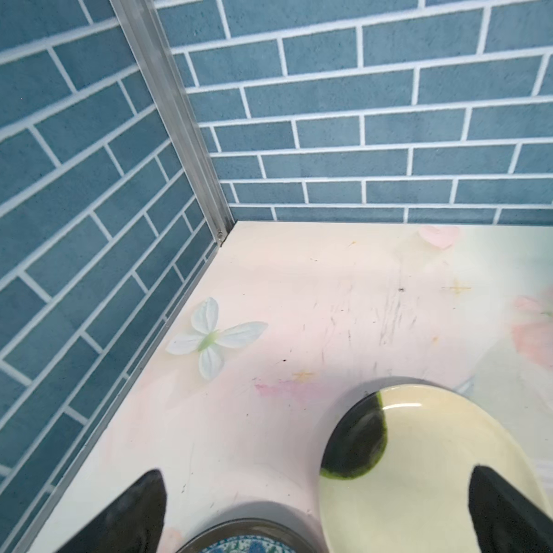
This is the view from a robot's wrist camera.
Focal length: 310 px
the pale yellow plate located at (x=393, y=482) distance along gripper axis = 9.0 cm
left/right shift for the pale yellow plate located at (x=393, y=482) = 5.8 cm right
